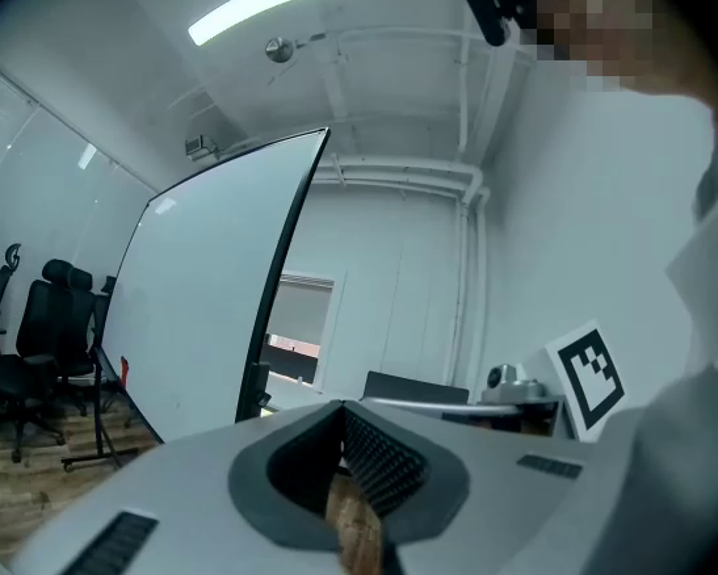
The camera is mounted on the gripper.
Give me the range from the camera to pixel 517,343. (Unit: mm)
1232 millimetres.

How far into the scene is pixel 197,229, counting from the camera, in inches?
17.1 inches.

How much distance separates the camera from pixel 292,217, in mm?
352 millimetres.

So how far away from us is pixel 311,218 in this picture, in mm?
2102 millimetres.

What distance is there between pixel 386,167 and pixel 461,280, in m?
1.310 metres.

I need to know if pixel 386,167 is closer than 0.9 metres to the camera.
No.

